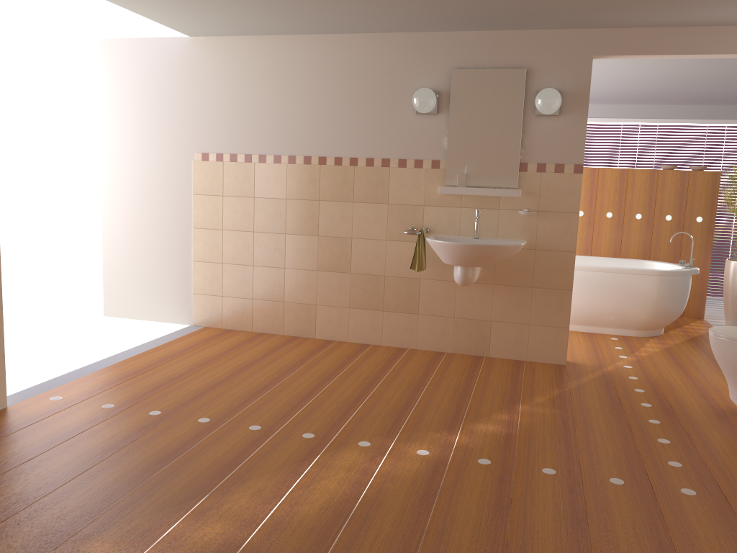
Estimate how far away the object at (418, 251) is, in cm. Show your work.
Opposite edges: (421, 229), (420, 271)
Actual size ≈ 29.2 cm
Apparent size = √((421 − 420)² + (271 − 229)²) = 42 px
Focal length ≈ 640 px
Depth = focal length × actual size / apparent size = 640 × 29.2 / 42 = 445.0 cm
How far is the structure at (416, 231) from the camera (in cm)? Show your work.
Opposite edges: (404, 230), (428, 232)
Actual size ≈ 17.1 cm
Apparent size = √((428 − 404)² + (232 − 230)²) = 24 px
Depth = focal length × actual size / apparent size = 640 × 17.1 / 24 = 456.0 cm
